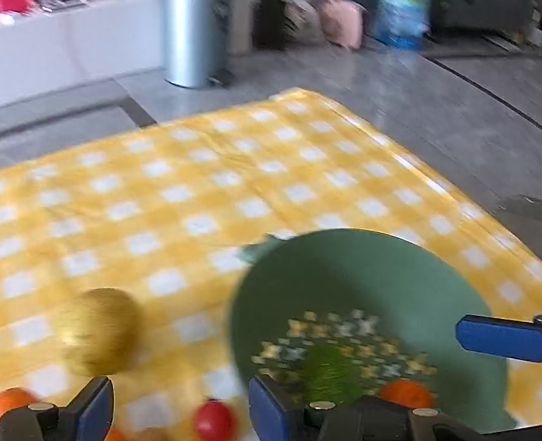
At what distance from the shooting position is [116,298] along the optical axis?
30.9 cm

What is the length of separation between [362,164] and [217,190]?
19.3 cm

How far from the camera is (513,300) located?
0.435 meters

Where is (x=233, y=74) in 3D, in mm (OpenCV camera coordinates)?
(-131, -564, 1766)

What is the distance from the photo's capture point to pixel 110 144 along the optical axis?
1.831 ft

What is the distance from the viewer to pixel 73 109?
1.467 metres

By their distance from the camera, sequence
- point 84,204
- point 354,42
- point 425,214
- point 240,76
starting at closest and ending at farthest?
point 84,204
point 425,214
point 240,76
point 354,42

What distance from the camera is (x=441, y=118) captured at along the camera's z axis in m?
1.731

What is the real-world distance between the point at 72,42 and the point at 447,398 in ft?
5.354

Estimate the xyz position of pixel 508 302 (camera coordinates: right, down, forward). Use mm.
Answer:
(246, 74, 432)

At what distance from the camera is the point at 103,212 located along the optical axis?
45.9 cm

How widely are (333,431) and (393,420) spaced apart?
0.71 inches

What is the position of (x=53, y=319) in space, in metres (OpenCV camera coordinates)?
(-0.176, 0.079, 0.350)

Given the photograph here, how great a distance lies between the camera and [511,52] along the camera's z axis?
2880 millimetres

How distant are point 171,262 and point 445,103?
175.0cm

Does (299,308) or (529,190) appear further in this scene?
(529,190)

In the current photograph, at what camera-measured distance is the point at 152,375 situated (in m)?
0.325

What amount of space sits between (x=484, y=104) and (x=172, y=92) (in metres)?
1.358

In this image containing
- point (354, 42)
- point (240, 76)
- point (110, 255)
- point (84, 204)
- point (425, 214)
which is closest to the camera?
point (110, 255)

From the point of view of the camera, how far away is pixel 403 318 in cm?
37.0

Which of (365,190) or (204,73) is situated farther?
(204,73)

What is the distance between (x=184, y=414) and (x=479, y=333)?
203mm

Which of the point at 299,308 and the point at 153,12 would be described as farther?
the point at 153,12
